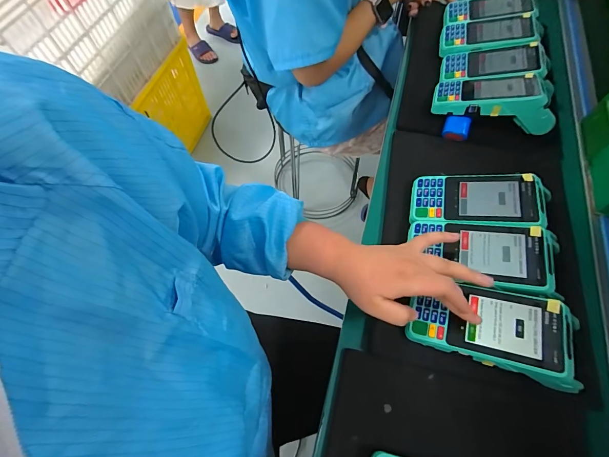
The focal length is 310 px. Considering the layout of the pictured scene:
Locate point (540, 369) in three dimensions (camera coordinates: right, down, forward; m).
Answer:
(0.222, 0.133, 0.297)

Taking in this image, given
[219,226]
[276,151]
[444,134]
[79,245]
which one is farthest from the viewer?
[276,151]

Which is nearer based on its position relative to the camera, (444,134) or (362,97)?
(444,134)

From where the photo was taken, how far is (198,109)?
154.7cm

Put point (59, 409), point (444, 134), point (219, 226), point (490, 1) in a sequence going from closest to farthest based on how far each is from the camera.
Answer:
point (59, 409)
point (219, 226)
point (444, 134)
point (490, 1)

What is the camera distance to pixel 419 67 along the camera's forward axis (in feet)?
1.911

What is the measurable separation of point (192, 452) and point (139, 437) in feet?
0.130

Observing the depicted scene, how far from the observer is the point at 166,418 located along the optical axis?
0.183 meters

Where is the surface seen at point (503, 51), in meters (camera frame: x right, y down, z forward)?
(0.332, -0.296, 0.526)

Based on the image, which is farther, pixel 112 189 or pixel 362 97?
pixel 362 97

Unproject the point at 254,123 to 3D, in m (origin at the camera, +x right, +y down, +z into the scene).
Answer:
(-0.232, -0.484, 1.446)

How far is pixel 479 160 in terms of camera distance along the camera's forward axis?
1.683 feet

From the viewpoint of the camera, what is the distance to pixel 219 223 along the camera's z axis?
357 millimetres

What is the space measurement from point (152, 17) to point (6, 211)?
124.7cm

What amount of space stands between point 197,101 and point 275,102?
0.930 m

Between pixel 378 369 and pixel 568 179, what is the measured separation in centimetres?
40.6

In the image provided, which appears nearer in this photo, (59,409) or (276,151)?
(59,409)

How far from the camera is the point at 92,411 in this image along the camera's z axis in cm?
15.2

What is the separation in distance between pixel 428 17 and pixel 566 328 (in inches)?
24.53

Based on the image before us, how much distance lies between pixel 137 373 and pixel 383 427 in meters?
0.257

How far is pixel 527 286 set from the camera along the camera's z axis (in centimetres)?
33.3

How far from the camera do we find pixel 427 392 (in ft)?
1.119

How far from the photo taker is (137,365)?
0.180m
